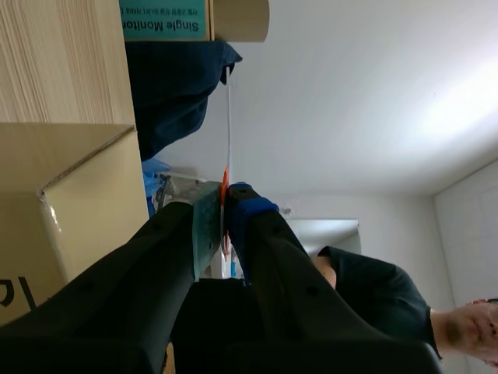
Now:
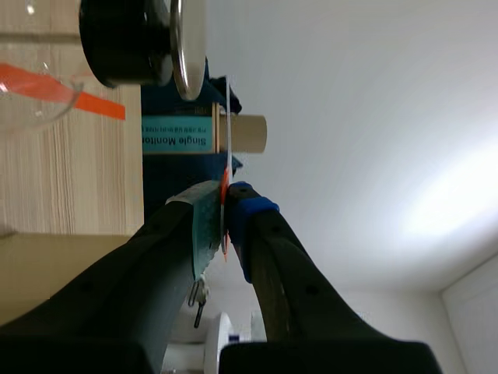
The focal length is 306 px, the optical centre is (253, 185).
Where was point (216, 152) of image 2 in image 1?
[211, 39]
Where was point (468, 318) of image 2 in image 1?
[455, 220]
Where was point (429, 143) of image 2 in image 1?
[451, 38]
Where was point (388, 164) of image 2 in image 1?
[401, 62]
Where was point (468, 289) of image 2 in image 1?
[461, 194]
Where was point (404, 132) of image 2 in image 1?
[424, 24]
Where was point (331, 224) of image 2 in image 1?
[333, 130]
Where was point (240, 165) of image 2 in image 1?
[240, 58]
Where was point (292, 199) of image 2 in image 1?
[294, 102]
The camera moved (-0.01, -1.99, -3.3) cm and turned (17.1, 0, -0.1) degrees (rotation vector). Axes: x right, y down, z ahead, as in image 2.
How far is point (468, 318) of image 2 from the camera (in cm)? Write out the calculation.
Same point in image 1: (455, 220)
Lens distortion: small
Corrected for the turn = (455, 220) rotated by (-17.1, 0, 0.1) degrees = (472, 319)
Shift in x = 472 − 468 = 4 px, too small to triangulate
Depth by eye ≈ 222.2 cm
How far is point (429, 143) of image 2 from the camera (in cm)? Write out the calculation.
Same point in image 1: (451, 38)
Lens distortion: small
Corrected for the turn = (451, 38) rotated by (-17.1, 0, 0.1) degrees = (434, 139)
Shift in x = 434 − 429 = 5 px, too small to triangulate
Depth by eye ≈ 123.5 cm
